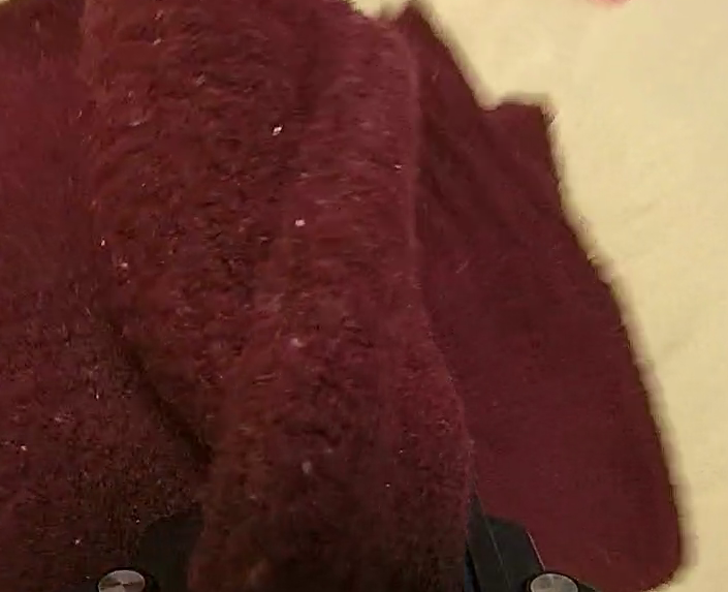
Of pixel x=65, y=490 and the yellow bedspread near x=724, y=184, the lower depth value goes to pixel x=65, y=490.
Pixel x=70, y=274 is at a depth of 13.8 cm.
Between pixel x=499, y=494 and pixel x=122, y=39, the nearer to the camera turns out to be pixel x=122, y=39.
